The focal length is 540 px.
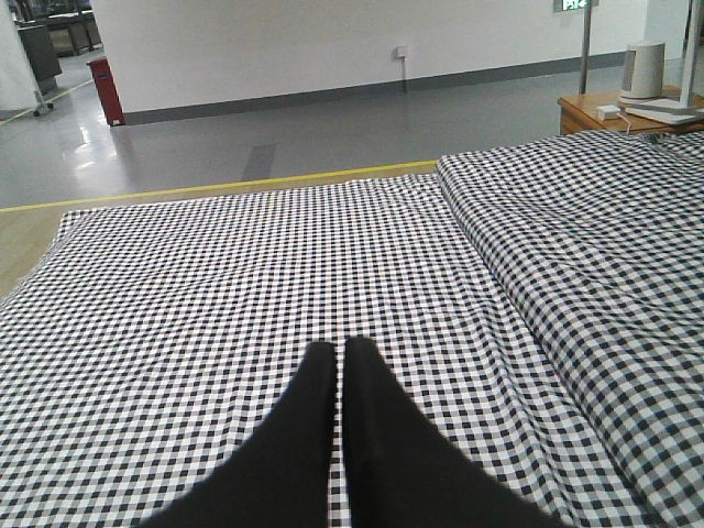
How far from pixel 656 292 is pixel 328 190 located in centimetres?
87.3

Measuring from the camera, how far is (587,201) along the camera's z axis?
1045 mm

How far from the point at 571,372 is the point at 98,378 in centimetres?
69.7

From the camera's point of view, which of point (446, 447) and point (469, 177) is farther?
point (469, 177)

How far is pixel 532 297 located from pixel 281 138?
314.8 cm

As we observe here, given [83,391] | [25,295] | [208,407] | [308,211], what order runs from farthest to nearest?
1. [308,211]
2. [25,295]
3. [83,391]
4. [208,407]

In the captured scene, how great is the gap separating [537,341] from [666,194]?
1.402 ft

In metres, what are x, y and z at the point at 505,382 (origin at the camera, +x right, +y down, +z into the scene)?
(0.221, 0.187, 0.729)

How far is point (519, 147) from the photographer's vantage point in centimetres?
133.9

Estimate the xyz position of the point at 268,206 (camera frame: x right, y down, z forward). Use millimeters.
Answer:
(-184, -93, 1418)

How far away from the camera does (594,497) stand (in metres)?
0.573

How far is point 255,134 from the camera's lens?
3.925 metres

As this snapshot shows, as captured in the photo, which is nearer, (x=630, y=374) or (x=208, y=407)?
(x=630, y=374)

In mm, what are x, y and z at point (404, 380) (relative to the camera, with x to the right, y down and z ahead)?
(88, 189, 745)

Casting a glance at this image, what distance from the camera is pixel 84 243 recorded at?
1363 mm

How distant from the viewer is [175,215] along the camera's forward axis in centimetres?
144.9

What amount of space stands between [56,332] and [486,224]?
0.827 meters

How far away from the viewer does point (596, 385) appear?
25.60 inches

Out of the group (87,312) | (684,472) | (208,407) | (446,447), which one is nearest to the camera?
(446,447)

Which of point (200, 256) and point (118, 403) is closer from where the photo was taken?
point (118, 403)

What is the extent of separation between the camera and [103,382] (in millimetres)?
856

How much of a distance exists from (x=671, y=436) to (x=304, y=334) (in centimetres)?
52.1

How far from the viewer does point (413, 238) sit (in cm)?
114.5
